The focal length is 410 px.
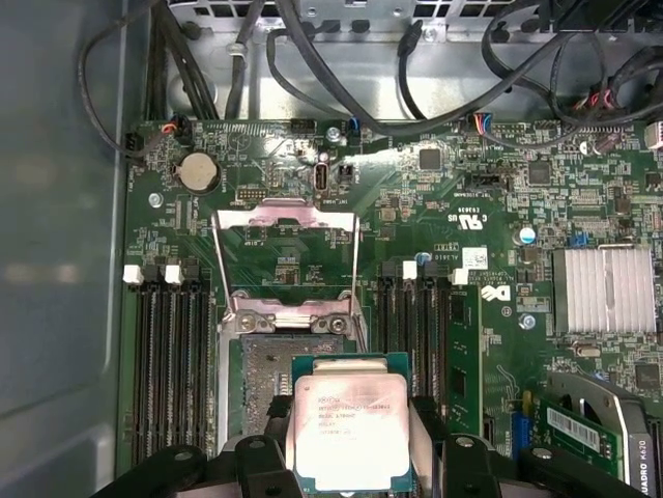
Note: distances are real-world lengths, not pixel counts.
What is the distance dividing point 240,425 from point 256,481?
125mm

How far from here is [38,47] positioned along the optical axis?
0.511 ft

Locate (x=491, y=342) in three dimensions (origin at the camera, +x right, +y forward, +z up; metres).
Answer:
(0.084, 0.211, -0.046)

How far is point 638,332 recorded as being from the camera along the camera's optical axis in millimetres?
210

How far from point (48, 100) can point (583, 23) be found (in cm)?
22.2

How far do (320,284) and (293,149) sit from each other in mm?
73

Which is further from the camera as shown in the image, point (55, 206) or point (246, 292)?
point (246, 292)

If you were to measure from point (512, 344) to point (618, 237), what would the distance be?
0.08 metres

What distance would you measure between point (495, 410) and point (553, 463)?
0.373 feet

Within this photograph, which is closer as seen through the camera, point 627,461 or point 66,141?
point 627,461

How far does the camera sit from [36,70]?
6.09 inches

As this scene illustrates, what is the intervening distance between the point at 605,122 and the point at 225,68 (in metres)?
0.21

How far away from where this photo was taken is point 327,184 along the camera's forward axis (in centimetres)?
21.2

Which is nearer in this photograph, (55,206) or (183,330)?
(55,206)

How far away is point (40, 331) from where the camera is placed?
6.26 inches

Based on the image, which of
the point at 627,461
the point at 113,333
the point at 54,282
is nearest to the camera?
the point at 627,461

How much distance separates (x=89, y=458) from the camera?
194 mm

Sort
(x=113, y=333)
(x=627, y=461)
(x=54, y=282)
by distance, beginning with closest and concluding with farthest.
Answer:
(x=627, y=461), (x=54, y=282), (x=113, y=333)

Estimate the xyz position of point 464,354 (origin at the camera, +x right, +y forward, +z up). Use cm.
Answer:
(6.2, 18.8, -4.6)

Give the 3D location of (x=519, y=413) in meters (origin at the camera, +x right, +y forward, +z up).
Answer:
(0.095, 0.203, -0.079)

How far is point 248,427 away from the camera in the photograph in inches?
8.08

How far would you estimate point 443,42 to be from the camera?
238 mm

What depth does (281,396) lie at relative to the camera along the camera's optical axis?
15.3 centimetres
